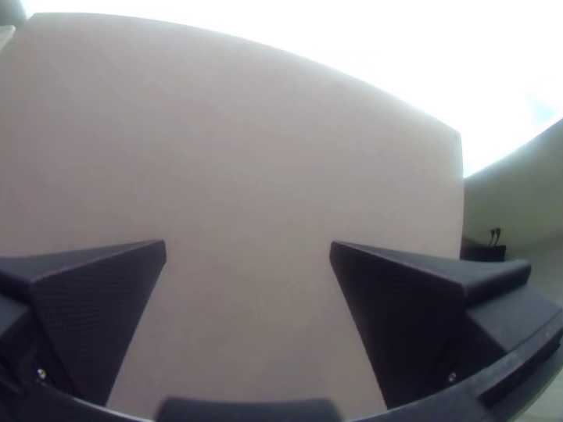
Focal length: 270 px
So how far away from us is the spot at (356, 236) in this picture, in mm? roughly 384 mm
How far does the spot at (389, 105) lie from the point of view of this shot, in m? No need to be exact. roughly 0.46 m
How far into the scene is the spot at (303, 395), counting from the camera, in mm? roughly 317 mm
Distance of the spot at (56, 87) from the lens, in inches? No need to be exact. roughly 13 in
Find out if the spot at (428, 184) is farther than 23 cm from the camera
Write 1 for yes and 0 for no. 1
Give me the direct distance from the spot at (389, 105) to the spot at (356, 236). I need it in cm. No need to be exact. roughly 26 cm
